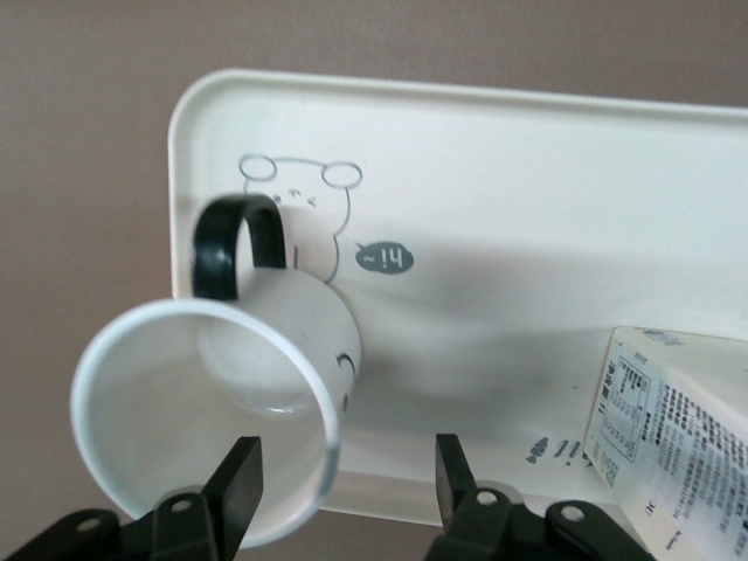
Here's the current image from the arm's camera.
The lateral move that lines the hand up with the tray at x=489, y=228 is 6.2cm to the right.
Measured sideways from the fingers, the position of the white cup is 8.3cm to the left.
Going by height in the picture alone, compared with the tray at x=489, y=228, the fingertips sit lower.
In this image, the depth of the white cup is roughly 21.5cm.
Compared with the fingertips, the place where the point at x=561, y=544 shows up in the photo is lower.
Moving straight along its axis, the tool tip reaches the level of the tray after 5.4cm.
